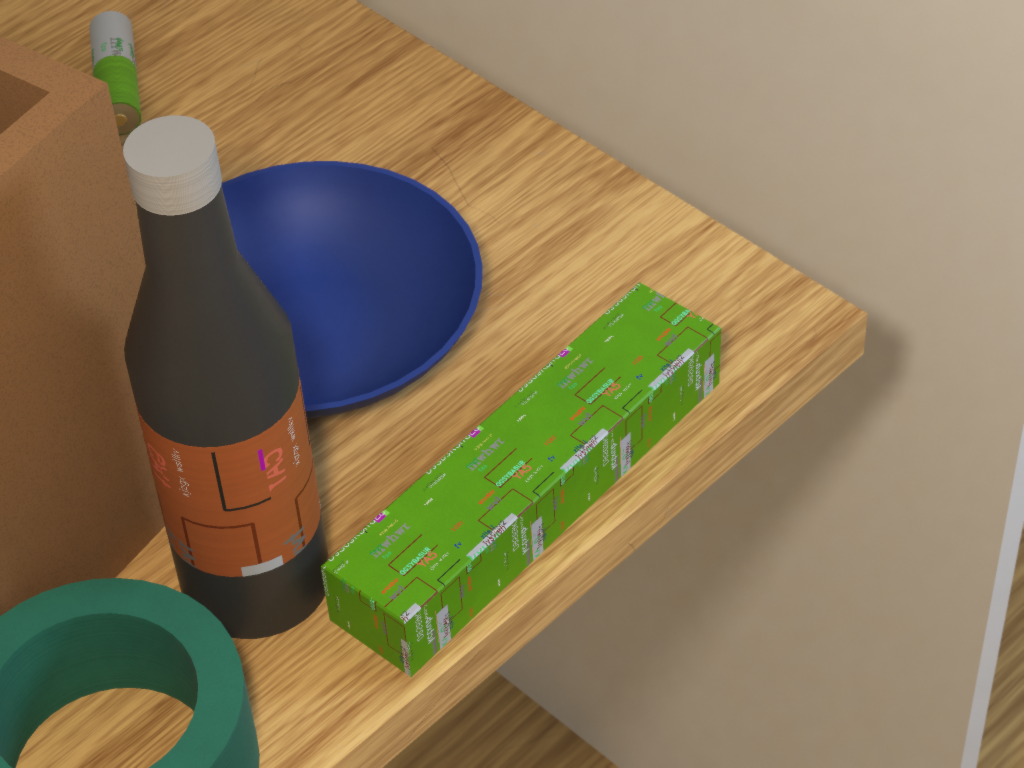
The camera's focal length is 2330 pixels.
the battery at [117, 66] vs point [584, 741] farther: point [584, 741]
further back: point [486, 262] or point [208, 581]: point [486, 262]
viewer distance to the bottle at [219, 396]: 0.807 m
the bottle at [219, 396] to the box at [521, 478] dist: 0.152 m
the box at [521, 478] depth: 0.912 m
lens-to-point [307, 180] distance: 1.046 m
